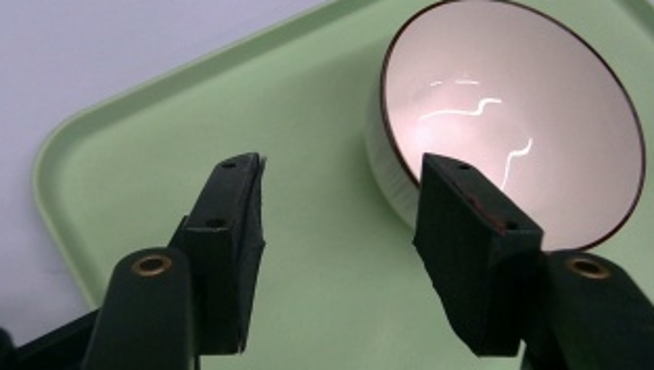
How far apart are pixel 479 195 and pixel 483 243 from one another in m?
0.012

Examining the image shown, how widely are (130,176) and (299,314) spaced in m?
0.100

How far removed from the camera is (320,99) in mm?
243

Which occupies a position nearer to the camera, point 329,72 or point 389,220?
point 389,220

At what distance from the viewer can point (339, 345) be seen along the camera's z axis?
20.4 centimetres

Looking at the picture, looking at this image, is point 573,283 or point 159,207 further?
point 159,207

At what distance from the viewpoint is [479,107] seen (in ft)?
0.745

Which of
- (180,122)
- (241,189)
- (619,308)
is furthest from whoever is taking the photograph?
(180,122)

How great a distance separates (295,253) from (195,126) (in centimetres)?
8.0

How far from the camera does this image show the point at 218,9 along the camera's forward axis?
0.247 meters

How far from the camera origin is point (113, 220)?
0.197 meters

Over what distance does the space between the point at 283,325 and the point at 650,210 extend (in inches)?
8.57

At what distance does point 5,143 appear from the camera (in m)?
0.196

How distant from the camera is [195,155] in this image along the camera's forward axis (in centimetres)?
21.5

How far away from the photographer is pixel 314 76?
9.70 inches

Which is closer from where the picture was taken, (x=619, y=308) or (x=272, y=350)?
(x=619, y=308)

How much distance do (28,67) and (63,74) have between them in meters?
0.017

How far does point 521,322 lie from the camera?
0.081m

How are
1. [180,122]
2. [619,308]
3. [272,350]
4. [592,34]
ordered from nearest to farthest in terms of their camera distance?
[619,308]
[272,350]
[180,122]
[592,34]

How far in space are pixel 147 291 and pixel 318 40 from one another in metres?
0.215

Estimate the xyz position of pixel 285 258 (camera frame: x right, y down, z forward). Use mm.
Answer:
(-20, 34, 211)

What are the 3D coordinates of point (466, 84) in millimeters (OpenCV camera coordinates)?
(68, -49, 225)

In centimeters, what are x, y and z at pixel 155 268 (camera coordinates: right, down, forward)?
(-2.7, 1.3, 7.1)
